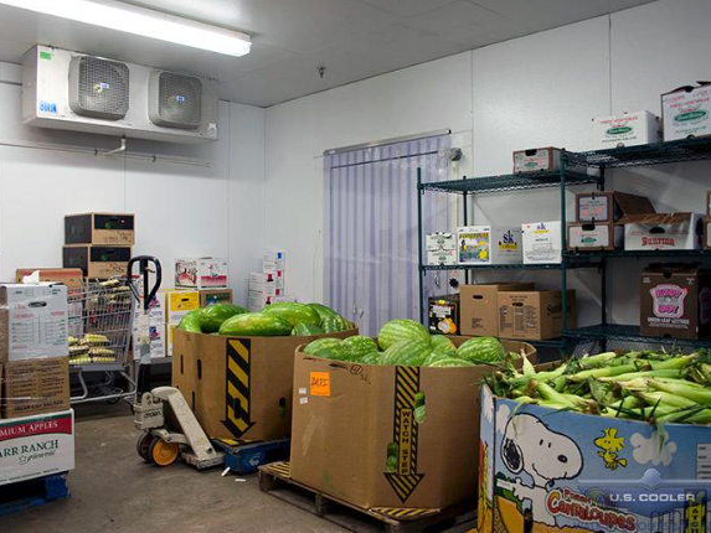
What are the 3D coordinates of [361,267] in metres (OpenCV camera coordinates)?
(0.06, 0.01, 6.31)

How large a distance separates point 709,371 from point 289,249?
5.42 m

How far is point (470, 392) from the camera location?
2810mm

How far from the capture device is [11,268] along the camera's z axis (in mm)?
5654

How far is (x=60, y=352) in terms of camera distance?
11.3 ft

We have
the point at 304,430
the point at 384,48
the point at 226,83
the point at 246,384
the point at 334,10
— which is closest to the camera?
the point at 304,430

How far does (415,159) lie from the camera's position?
5.79 m

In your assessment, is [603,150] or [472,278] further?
[472,278]

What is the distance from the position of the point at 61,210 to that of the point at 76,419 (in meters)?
2.00

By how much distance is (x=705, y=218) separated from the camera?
3637 millimetres

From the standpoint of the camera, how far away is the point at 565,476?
189 centimetres

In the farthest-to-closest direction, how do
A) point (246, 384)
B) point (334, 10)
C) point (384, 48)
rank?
point (384, 48)
point (334, 10)
point (246, 384)

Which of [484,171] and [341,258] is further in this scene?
[341,258]

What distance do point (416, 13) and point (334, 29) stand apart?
688mm

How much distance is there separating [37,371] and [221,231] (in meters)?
3.90

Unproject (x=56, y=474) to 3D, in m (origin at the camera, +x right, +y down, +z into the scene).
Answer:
(-1.61, 1.12, 3.41)

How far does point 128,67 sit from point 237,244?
232 cm

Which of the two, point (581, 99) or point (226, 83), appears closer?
point (581, 99)

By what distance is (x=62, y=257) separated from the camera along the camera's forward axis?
597 cm

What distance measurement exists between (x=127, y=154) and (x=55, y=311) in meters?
3.30

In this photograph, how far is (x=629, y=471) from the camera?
1793 mm

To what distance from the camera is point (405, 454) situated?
281 centimetres

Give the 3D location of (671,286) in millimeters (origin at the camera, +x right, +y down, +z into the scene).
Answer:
(1852, 120, 3751)
